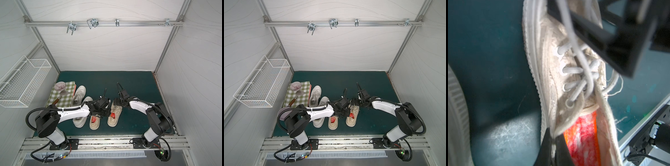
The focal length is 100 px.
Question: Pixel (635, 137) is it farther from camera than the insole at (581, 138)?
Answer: Yes

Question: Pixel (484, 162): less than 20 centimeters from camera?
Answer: Yes

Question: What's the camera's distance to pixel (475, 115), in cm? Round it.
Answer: 10 centimeters

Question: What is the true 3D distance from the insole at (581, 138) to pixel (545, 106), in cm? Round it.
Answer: 5 centimeters

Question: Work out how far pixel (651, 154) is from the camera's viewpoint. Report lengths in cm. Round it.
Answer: 30 centimeters

